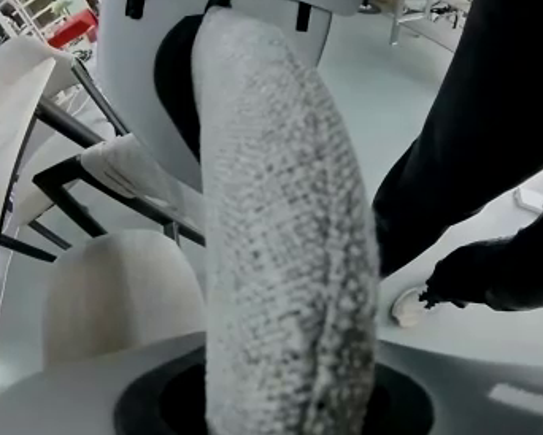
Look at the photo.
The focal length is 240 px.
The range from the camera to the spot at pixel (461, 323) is 0.747 meters.
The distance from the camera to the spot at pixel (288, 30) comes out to 0.106 meters.
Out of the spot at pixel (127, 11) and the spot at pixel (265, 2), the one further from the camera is the spot at pixel (265, 2).
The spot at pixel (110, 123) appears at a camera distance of 0.668 meters.
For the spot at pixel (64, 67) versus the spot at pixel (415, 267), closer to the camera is the spot at pixel (64, 67).
